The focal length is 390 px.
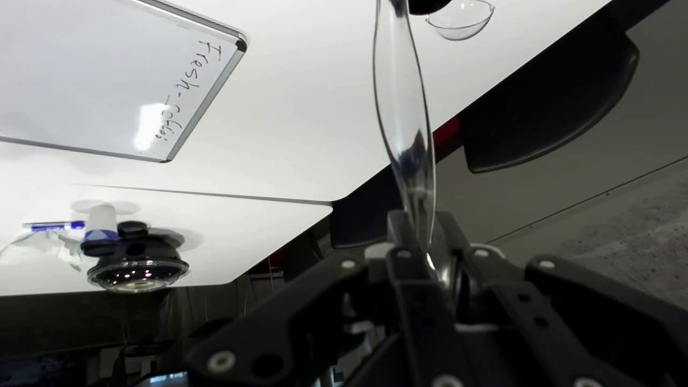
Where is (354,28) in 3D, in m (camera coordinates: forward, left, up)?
(0.578, -0.011, 0.243)

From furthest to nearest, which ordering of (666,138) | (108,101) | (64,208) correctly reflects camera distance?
(666,138) > (64,208) > (108,101)

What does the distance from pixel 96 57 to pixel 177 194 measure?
462mm

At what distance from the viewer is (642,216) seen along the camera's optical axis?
186.3 cm

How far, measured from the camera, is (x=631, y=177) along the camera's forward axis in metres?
1.85

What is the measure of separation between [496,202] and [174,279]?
5.965ft

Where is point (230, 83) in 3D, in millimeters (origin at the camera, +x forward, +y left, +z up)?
(629, 186, 178)

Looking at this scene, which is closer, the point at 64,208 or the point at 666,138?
the point at 64,208

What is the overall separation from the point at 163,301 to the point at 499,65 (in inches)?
172.17

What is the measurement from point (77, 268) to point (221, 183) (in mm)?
550

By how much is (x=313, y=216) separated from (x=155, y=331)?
3.96 metres

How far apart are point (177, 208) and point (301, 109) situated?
493mm

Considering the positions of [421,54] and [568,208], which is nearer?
[421,54]

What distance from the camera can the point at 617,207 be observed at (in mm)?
1928

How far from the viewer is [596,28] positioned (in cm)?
76.2

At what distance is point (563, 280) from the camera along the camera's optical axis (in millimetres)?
113

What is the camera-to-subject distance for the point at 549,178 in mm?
2114

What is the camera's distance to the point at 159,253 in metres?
1.11

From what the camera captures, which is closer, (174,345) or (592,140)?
(592,140)

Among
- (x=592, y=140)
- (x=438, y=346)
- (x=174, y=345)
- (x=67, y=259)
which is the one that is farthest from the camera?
(x=174, y=345)

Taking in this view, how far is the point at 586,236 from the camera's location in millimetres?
2047

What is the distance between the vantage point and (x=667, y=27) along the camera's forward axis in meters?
1.70

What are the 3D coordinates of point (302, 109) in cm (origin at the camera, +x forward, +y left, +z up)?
(73.1, 8.3, 15.8)
